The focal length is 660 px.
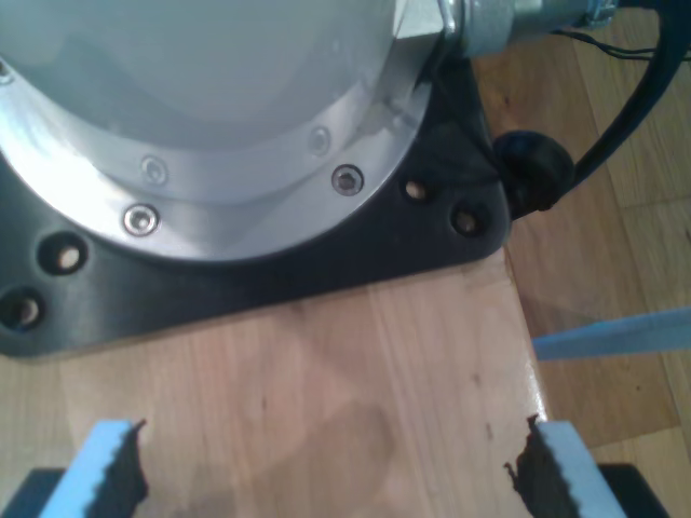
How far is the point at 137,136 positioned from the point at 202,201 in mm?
34

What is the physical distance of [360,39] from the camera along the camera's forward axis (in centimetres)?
8.7

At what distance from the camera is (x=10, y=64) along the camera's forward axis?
0.288 feet

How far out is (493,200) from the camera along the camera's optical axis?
0.628 ft

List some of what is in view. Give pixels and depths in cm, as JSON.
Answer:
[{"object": "black base plate", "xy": [432, 231], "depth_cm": 18.9}, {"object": "round silver flange", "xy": [216, 229], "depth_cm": 15.7}]

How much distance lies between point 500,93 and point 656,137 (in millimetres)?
256

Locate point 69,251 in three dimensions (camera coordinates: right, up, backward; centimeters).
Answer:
(-7.3, 0.3, -17.4)

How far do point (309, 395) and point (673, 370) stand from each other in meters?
0.943

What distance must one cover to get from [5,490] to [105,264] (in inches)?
2.47

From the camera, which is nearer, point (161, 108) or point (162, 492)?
point (161, 108)

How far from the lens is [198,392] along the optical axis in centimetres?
17.9

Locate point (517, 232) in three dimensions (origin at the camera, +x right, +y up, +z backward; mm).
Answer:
(260, 48, -1005)

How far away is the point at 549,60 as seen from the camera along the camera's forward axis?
107.7cm

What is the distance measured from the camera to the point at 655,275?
101.6cm

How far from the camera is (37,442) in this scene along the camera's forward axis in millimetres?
172

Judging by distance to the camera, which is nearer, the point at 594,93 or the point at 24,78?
the point at 24,78

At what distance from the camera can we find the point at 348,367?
0.606 ft
